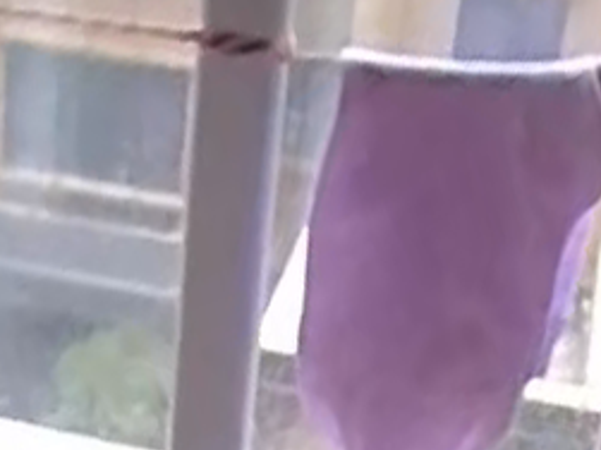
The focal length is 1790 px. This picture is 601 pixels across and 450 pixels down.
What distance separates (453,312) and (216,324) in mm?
65

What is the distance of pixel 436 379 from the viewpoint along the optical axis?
1.611ft

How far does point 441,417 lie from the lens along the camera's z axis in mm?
492

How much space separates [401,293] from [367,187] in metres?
0.034

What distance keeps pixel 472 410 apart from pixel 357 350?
3.7 cm

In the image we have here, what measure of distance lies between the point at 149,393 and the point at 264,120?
22.0 centimetres

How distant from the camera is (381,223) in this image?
0.473m

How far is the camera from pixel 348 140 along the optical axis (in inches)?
17.95

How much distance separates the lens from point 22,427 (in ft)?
2.966

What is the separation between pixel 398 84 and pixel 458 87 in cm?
1.5

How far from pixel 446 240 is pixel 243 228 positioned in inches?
2.14

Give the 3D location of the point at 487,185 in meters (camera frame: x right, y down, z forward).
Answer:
(0.049, -0.010, 0.471)

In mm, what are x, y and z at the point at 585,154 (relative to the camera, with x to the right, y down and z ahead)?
(70, -17, 439)

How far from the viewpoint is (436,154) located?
0.465m

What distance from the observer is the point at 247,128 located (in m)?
0.492

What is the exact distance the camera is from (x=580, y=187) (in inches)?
17.79

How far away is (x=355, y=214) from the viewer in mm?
470

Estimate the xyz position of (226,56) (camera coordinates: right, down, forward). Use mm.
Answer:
(-19, -44, 469)
